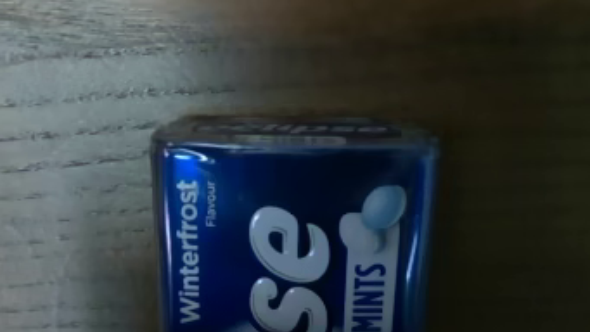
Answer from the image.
How much distance separates the camera from point (68, 270)?
A. 97 millimetres B. 181 millimetres
=> A.
How long would a straight line from point (275, 59) to point (120, 109) be?
A. 50 millimetres B. 94 millimetres C. 14 millimetres D. 27 millimetres
=> D.
What is the depth value of point (9, 44)?
A. 194 millimetres B. 90 millimetres
=> B.
Between point (168, 170) and point (68, 270), how far is it?
A. 39 millimetres B. 27 millimetres
=> A.
Give me the depth of point (168, 170).
A. 180 millimetres B. 71 millimetres C. 44 millimetres D. 113 millimetres
=> B.
What distance is there between point (9, 44) and point (518, 120)?
A. 83 millimetres B. 38 millimetres
=> A.
